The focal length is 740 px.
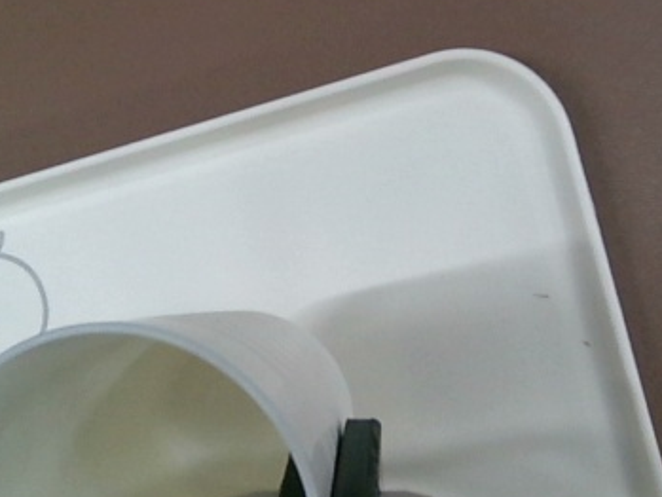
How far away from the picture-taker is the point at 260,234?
0.242 metres

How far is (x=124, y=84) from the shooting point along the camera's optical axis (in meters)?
0.260

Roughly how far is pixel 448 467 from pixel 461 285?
55 millimetres

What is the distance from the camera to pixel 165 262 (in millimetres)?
251

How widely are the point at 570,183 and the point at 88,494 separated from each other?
149 millimetres

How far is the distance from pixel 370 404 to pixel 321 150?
0.266 feet

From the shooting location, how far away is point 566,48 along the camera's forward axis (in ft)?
0.712

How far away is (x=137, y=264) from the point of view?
0.255m

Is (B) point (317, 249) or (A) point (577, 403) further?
(B) point (317, 249)

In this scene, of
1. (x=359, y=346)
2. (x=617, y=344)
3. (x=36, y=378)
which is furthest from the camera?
(x=359, y=346)

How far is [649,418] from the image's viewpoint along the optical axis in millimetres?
209

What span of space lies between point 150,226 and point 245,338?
10.9cm

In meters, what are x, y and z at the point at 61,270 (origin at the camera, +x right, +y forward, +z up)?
(-0.093, 0.263, -0.007)

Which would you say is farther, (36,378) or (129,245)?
(129,245)

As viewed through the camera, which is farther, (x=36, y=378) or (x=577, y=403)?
(x=577, y=403)

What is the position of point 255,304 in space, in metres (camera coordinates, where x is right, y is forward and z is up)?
(-0.024, 0.242, -0.018)

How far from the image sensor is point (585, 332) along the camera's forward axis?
21.2 cm

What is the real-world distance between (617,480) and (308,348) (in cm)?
9.8

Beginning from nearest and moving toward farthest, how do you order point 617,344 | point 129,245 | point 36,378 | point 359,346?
1. point 36,378
2. point 617,344
3. point 359,346
4. point 129,245

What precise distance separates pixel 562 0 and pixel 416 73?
0.051m

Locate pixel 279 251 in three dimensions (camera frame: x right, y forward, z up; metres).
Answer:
(-0.016, 0.240, -0.001)

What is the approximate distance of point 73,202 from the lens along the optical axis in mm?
262

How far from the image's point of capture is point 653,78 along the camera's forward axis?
0.687 ft
